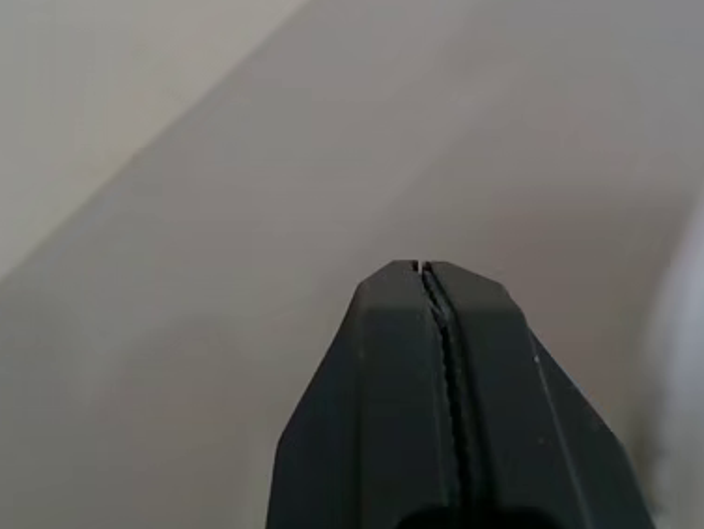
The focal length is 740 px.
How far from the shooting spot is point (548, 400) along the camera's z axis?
0.217 ft

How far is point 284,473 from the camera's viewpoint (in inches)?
2.46

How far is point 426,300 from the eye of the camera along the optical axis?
8.1cm

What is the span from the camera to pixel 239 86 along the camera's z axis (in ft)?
0.718

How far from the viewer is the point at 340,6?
0.250m

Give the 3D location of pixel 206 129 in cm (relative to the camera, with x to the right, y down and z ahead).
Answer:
(-4.1, -3.8, 20.6)

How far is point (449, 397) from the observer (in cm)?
6.8

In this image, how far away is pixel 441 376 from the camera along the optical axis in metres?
0.069

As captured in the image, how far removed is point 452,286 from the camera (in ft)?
0.270

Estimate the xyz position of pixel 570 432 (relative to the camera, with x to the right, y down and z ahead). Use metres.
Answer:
(0.019, 0.015, 0.065)

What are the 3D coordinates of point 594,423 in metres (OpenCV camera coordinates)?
(0.022, 0.014, 0.067)

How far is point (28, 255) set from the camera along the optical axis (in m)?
0.171
